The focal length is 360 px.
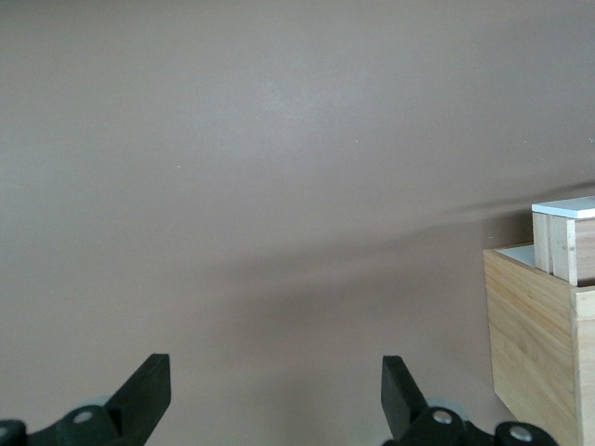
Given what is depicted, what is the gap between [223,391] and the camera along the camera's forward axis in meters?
0.61

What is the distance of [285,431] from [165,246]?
38.2 centimetres

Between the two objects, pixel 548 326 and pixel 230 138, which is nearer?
pixel 548 326

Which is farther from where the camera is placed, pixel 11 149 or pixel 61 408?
pixel 61 408

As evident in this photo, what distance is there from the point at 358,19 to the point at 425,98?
15.1cm

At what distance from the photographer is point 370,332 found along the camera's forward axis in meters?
0.60

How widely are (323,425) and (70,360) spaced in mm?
449

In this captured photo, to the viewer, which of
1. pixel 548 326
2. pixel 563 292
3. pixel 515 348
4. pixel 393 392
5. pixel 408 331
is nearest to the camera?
pixel 393 392

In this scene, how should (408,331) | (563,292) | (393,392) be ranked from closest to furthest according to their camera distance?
(393,392)
(563,292)
(408,331)

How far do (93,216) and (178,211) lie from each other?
137mm

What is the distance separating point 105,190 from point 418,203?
0.49 meters

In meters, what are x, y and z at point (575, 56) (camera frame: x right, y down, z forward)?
(0.408, -0.253, 0.530)

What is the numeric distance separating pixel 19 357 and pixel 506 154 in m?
0.86

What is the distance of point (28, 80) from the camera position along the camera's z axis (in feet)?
1.77

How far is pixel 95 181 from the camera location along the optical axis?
0.56 metres

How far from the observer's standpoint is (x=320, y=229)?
571 mm

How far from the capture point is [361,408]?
0.62 m

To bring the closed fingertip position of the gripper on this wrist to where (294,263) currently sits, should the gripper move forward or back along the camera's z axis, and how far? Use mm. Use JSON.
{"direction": "forward", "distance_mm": 415}

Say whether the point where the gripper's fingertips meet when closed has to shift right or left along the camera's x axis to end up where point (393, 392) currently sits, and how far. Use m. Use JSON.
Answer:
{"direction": "right", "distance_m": 0.044}

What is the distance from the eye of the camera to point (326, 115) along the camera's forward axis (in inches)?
21.37

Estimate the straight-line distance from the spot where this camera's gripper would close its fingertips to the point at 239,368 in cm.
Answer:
48.5

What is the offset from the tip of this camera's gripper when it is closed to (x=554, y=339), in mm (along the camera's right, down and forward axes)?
(314, 72, 262)

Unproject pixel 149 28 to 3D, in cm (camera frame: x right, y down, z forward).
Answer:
(-22.2, -29.2, 52.5)

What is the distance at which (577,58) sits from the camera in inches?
20.87

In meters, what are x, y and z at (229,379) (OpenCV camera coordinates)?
(-0.121, 0.259, 0.609)

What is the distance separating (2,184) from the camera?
0.56 meters
